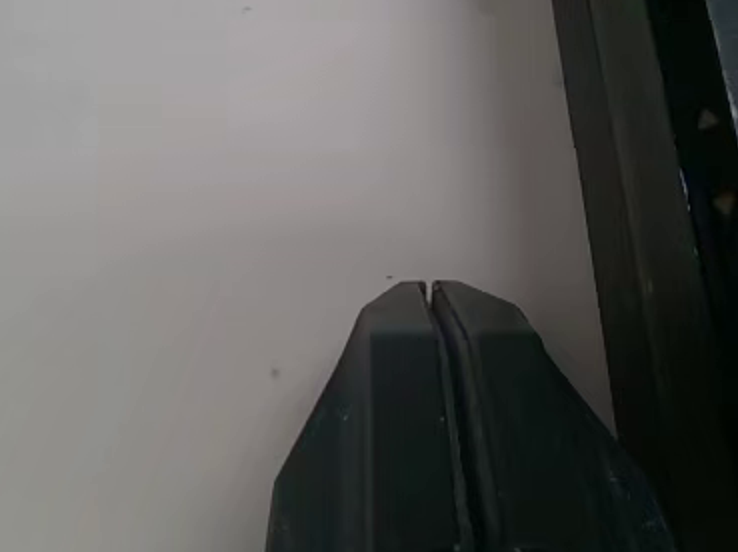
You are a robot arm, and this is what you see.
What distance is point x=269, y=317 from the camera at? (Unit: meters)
approx. 0.102 meters
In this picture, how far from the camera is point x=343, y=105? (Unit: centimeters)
approx. 10.9 centimeters
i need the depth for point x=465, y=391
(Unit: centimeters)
approx. 6.9 centimeters
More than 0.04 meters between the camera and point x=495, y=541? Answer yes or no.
yes
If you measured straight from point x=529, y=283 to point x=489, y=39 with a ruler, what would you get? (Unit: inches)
approx. 1.4 inches
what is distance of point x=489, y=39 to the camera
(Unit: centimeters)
approx. 11.2 centimeters
